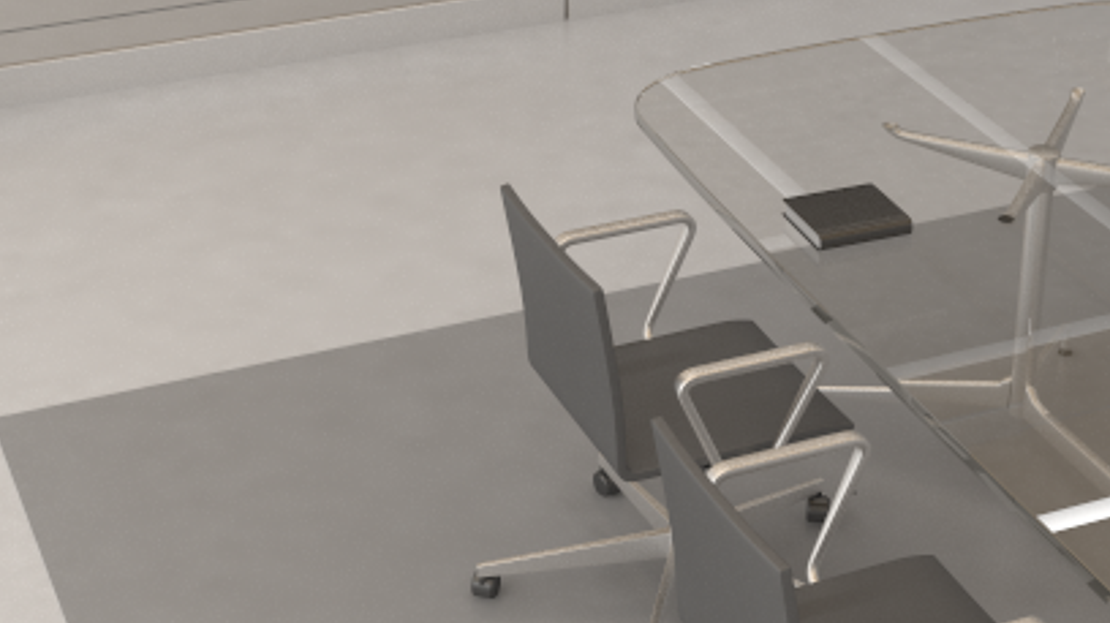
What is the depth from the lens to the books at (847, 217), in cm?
430.1
